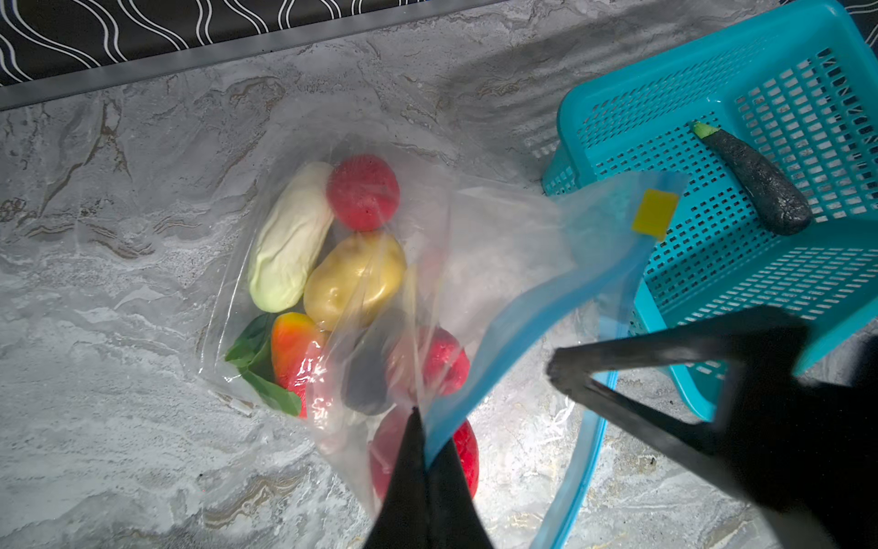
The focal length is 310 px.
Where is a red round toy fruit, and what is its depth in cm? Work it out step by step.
Position in the image: (361, 187)
Edge pixels: (334, 210), (394, 174)
Apparent size = √((394 - 334)² + (210 - 174)²) = 70 px
True size ≈ 6.0 cm
Distance from the camera = focal length · true size / apparent size = 310 · 6.0 / 70 = 26.6 cm
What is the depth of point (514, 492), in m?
0.29
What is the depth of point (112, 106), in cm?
28.5
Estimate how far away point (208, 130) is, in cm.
29.6
